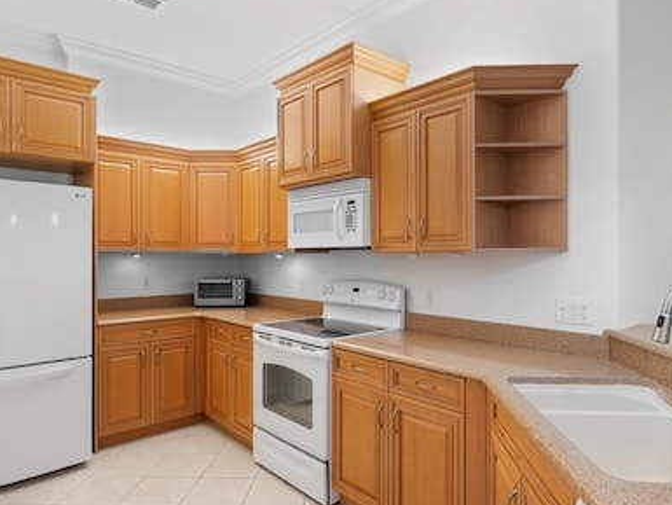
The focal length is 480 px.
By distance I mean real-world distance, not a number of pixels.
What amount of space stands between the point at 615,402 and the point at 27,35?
4.46 meters

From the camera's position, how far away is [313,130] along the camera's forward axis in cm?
299

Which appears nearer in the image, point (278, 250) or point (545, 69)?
point (545, 69)

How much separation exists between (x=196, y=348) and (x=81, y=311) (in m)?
0.99

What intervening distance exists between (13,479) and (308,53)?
3.48 metres

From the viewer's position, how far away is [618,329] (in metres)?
2.09

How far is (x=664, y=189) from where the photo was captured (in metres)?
2.41

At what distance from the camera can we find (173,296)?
4401mm

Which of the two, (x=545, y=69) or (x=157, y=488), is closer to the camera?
(x=545, y=69)

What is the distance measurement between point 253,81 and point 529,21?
2.65m

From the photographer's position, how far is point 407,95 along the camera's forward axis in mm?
2583

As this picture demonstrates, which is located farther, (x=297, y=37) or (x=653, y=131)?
(x=297, y=37)

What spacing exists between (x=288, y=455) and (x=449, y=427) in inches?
48.6

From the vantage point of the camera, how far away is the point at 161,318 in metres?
3.68

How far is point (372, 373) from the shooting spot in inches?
93.8

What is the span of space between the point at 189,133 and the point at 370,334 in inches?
110

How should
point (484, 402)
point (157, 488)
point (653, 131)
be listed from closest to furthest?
1. point (484, 402)
2. point (653, 131)
3. point (157, 488)

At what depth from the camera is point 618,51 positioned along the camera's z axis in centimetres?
213

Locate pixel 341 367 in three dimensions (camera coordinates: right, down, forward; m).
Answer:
(0.03, 0.63, 2.58)

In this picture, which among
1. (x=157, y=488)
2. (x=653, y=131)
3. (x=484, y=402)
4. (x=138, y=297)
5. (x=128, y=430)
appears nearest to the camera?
(x=484, y=402)

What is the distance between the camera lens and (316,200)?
3.08m

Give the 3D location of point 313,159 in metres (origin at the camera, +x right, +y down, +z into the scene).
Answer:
(-0.13, -0.57, 2.99)

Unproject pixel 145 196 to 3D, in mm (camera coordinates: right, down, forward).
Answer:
(-1516, -444, 3924)
